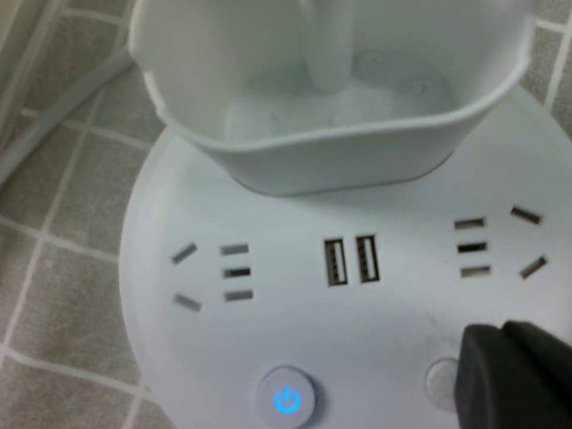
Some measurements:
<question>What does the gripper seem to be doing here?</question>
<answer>Possibly pressing a button on the power strip.</answer>
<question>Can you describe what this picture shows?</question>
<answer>A round white power strip with outlets, two USB ports and a glowing power button sits on a grey tiled surface, with an open white holder on top and a dark gripper tip at the lower right.</answer>
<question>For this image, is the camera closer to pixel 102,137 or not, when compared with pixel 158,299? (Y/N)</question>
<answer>N.</answer>
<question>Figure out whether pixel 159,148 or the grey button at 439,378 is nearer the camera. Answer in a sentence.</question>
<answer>Of the grey button at 439,378 and pixel 159,148, the shallower in depth is the grey button at 439,378.</answer>
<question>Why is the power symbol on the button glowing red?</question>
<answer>It's glowing blue, not red.</answer>
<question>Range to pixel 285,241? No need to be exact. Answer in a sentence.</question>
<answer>In this image, the depth of pixel 285,241 is roughly 15 cm.</answer>
